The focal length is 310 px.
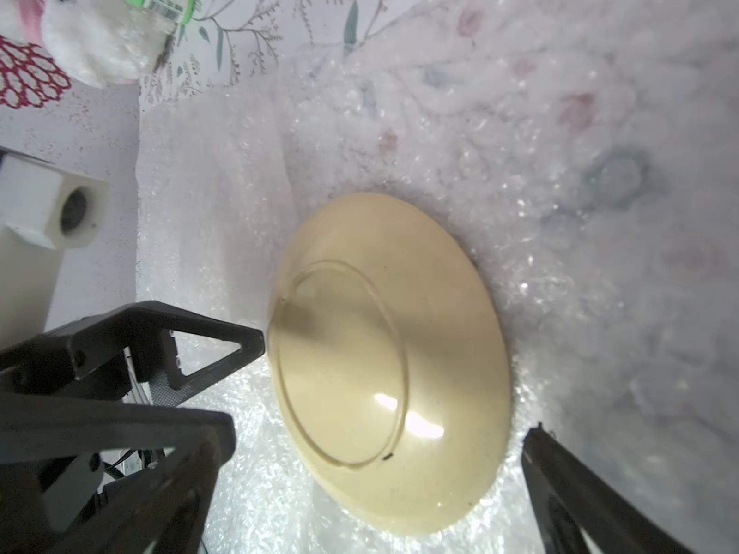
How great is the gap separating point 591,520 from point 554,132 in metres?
0.100

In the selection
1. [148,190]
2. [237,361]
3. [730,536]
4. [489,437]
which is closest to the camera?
[730,536]

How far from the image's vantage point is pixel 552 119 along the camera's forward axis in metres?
0.101

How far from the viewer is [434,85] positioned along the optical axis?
131 mm

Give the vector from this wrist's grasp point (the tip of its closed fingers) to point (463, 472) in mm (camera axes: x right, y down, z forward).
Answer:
(35, 20, 23)

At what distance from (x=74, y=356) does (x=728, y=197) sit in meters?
0.235

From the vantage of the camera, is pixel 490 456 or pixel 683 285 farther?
pixel 490 456

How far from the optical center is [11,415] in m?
0.084

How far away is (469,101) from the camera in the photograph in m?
0.121

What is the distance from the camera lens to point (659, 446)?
86 millimetres

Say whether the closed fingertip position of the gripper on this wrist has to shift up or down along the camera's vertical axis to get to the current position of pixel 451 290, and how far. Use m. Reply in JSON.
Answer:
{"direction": "up", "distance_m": 0.045}

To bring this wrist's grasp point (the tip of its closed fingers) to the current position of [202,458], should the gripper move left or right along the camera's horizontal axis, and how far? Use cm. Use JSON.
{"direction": "left", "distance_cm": 4.8}

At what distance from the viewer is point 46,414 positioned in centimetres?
8.9

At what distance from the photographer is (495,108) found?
0.373 ft

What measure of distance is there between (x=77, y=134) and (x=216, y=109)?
427 millimetres

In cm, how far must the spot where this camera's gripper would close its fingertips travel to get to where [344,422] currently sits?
5.8

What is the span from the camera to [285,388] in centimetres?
18.2

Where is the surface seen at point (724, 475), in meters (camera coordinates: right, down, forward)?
(0.089, 0.046, 0.077)

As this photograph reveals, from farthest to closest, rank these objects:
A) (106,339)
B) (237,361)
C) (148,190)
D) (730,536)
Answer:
(148,190), (237,361), (106,339), (730,536)

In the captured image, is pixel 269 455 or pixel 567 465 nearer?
pixel 567 465

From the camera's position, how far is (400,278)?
12.7cm

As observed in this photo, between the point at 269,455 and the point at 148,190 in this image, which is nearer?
the point at 269,455

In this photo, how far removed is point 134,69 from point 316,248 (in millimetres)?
391

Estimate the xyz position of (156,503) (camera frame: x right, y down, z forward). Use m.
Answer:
(-0.048, 0.047, 0.070)

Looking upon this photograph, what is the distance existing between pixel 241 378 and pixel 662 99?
0.961ft

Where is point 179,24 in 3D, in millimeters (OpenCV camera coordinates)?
(-214, -266, 346)
